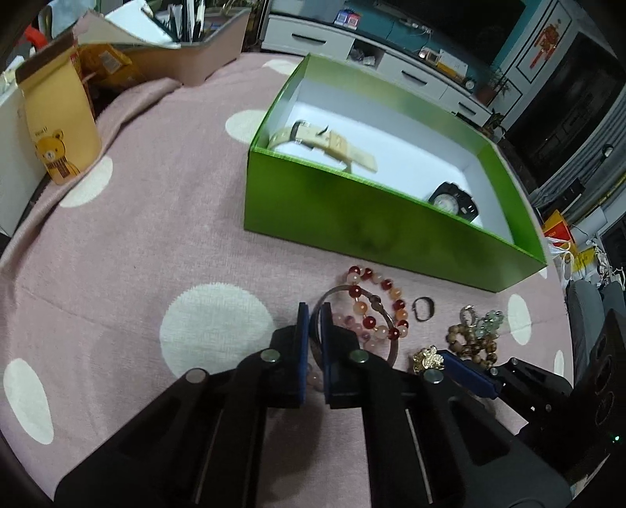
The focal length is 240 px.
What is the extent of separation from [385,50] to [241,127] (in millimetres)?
1725

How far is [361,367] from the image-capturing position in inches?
2.90

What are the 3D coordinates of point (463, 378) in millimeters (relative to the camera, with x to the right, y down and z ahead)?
(106, 92, 126)

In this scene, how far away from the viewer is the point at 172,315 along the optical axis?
0.123 metres

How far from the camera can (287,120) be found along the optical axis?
0.233 m

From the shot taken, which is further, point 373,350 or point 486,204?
point 486,204

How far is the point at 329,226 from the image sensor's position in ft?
0.485

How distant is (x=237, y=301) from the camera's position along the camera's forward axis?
0.141 m

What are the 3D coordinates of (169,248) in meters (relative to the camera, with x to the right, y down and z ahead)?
(-0.097, 0.001, 0.142)

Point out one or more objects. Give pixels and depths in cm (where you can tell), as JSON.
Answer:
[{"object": "open green box", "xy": [352, 203], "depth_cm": 12.8}, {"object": "black watch", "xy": [452, 201], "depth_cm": 21.2}, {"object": "yellow bear-print pouch", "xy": [57, 135]}, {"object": "cream watch", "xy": [325, 143], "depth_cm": 14.1}, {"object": "red-and-peach bead bracelet", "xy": [376, 305]}, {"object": "dark ring", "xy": [423, 309]}]

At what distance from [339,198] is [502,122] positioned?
9.845 ft

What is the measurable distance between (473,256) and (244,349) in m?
0.174

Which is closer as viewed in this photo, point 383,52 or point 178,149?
point 178,149

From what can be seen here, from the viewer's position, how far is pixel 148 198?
15.2 cm

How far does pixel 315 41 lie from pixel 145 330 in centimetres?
180.7

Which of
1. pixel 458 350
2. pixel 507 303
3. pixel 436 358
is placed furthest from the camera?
pixel 507 303

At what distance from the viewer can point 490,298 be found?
20.6 centimetres

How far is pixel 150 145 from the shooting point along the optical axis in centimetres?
17.7
